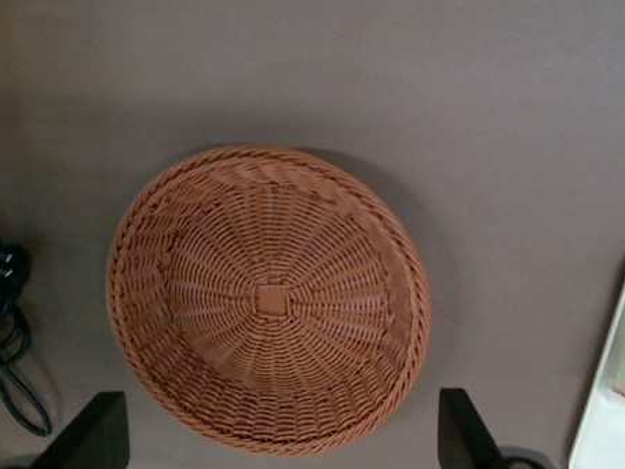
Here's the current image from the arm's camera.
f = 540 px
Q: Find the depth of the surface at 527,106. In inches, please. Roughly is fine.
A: I'd estimate 17in.
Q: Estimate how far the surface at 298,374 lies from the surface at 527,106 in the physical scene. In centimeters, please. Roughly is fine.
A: Estimated: 33cm.
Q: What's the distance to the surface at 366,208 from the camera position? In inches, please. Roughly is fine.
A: 17in.
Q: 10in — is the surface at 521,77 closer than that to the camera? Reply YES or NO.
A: NO
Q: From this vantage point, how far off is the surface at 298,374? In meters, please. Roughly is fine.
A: I'd estimate 0.53m.
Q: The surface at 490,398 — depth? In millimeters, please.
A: Close to 510mm.
